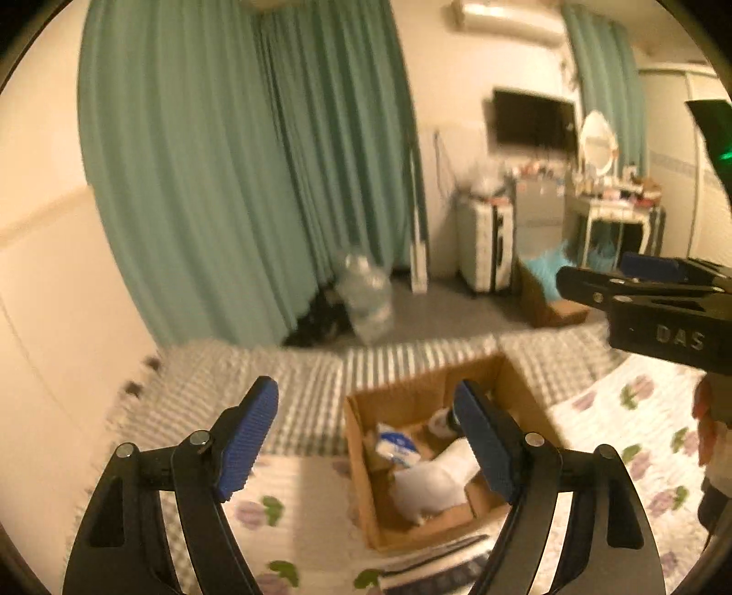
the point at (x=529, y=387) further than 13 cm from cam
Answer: Yes
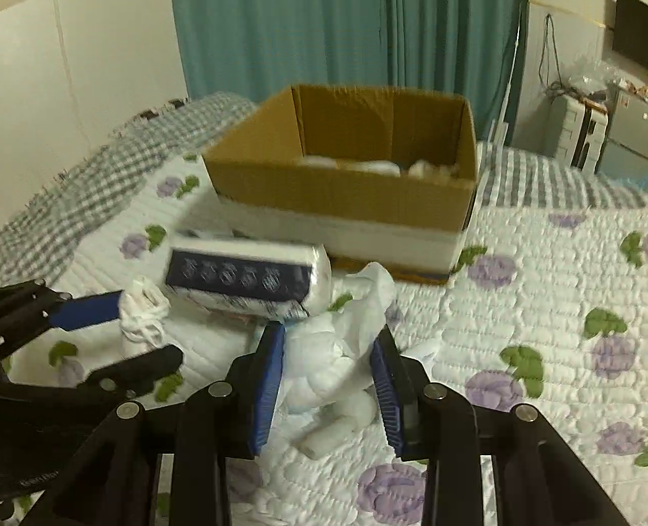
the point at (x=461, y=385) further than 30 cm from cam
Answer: No
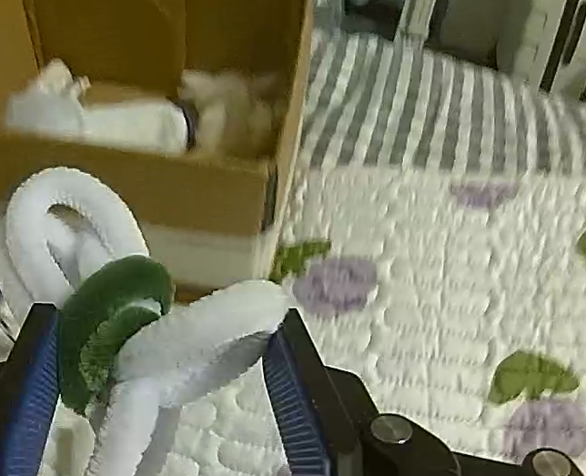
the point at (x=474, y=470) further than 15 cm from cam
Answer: No
